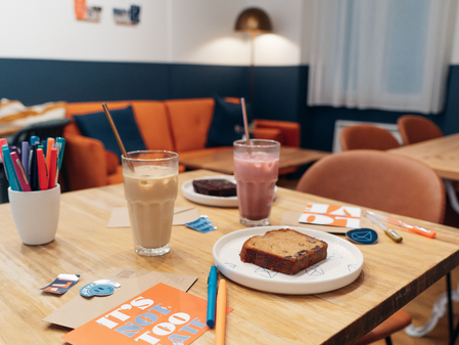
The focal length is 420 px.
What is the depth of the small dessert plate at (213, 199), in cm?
101.6
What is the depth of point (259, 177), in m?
0.868
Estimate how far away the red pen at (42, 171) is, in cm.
73.5
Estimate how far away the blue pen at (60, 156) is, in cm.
77.6
